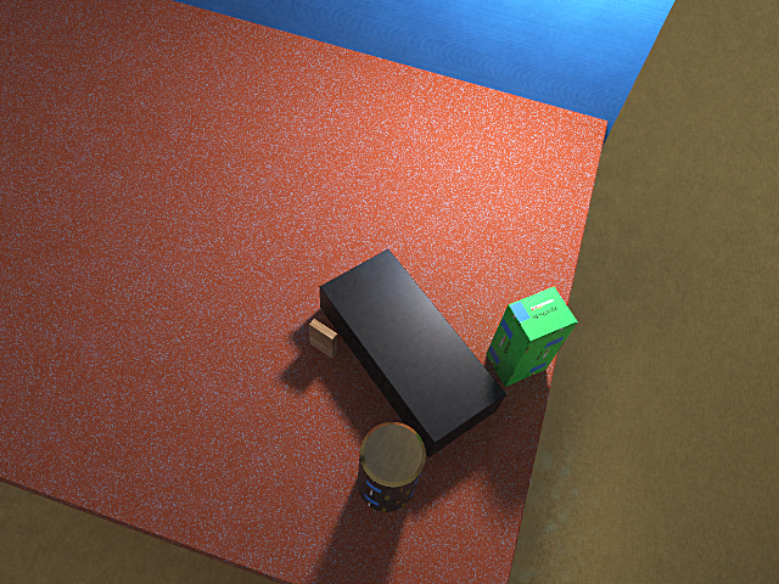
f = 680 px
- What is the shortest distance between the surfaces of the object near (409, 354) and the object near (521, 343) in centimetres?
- 3 centimeters
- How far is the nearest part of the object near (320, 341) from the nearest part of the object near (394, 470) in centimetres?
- 14 centimeters
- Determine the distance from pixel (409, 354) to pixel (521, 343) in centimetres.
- 13 centimeters
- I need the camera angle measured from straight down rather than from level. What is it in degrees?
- 30°
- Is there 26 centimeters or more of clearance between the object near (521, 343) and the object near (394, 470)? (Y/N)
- N
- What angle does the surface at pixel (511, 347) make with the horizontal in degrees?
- 90°
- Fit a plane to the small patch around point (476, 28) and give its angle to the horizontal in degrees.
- 90°
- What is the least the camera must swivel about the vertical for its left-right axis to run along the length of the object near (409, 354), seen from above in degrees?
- 55°
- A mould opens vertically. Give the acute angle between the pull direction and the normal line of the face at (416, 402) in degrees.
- 0°
